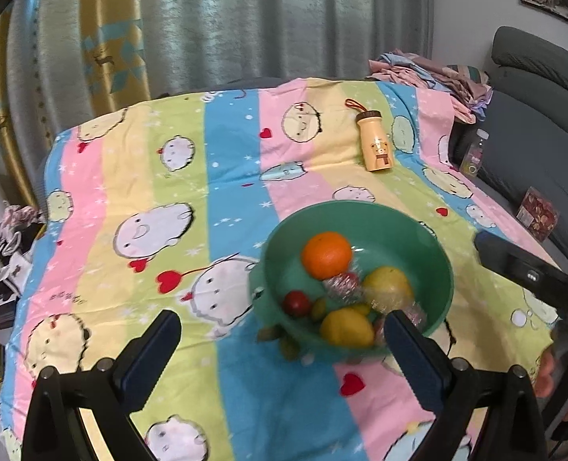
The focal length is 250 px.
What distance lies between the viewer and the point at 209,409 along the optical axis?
186 mm

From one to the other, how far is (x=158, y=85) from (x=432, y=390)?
39.78 inches

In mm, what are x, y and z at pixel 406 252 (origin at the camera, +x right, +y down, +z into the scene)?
(161, 27, 292)

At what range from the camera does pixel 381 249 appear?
319mm

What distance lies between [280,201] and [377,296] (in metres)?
0.262

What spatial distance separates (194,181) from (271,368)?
418mm

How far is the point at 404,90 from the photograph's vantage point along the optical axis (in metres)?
0.552

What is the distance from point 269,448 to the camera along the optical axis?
155mm

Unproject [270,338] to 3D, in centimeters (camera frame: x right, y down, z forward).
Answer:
(-1.5, 11.6, 24.3)

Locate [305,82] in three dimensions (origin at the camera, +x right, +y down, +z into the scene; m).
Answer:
(0.047, -0.329, 0.466)

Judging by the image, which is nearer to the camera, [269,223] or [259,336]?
[259,336]

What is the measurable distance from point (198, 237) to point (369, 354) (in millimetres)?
312

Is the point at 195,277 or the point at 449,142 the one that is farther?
the point at 449,142

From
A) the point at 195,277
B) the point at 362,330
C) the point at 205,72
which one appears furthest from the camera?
the point at 205,72

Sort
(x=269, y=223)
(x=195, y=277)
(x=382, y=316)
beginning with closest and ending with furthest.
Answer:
1. (x=382, y=316)
2. (x=195, y=277)
3. (x=269, y=223)

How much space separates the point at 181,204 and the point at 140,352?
0.431m

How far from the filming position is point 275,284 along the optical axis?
0.888ft

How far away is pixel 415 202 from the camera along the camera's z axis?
43.3 centimetres

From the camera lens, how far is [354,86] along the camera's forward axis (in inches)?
21.03

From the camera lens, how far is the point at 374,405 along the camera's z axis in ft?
0.588

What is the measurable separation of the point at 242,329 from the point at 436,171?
63.2cm

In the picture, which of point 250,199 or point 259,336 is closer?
point 259,336

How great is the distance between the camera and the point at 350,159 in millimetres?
568
